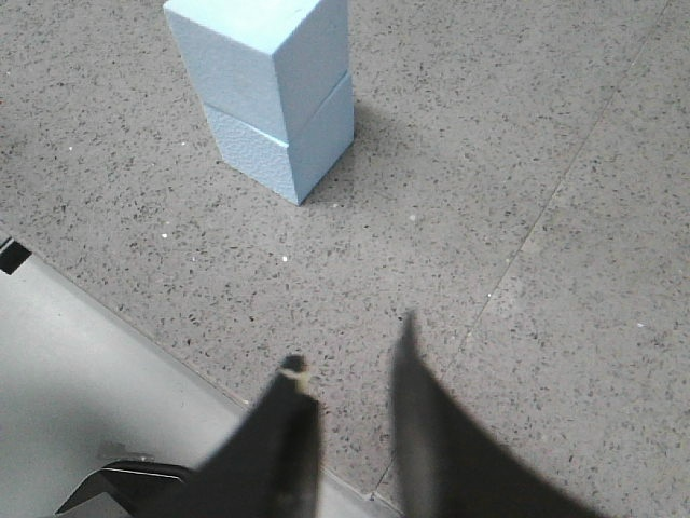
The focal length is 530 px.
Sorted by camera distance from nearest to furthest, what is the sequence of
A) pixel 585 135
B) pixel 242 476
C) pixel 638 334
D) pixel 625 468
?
1. pixel 242 476
2. pixel 625 468
3. pixel 638 334
4. pixel 585 135

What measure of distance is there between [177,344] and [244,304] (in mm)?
41

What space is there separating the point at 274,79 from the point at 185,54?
2.15 inches

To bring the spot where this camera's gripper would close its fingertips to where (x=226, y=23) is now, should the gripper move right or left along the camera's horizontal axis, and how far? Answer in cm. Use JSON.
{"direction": "left", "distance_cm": 5.1}

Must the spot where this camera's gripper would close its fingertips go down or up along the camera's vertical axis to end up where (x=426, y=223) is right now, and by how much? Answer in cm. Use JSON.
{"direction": "up", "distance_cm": 4.5}

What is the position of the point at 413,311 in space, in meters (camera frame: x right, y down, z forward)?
(0.039, 0.035, 0.291)

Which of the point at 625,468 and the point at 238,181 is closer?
the point at 625,468

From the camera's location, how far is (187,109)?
0.357m

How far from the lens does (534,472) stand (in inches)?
9.96

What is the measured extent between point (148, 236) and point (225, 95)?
0.103 metres

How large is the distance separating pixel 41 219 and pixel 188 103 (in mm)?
118

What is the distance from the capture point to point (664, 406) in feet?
0.870

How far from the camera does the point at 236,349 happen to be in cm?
28.4

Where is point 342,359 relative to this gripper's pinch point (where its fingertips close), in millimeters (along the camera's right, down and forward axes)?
(-3, 28, 163)

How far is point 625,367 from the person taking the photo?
0.274 metres

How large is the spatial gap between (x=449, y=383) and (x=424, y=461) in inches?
8.21

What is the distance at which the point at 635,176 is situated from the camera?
0.326m

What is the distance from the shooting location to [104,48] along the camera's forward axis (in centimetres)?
38.4

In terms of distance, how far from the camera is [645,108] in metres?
0.349

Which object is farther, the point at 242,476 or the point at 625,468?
the point at 625,468

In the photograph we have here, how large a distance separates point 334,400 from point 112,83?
0.867 feet

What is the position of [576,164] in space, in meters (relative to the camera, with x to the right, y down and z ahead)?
(0.145, -0.051, 0.331)

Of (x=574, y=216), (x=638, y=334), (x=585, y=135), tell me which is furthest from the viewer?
(x=585, y=135)

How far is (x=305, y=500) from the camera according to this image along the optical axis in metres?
0.083

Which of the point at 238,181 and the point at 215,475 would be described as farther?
the point at 238,181

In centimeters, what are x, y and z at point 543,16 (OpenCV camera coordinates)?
(14.7, -16.7, 38.9)

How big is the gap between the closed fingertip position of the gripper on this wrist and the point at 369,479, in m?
0.158
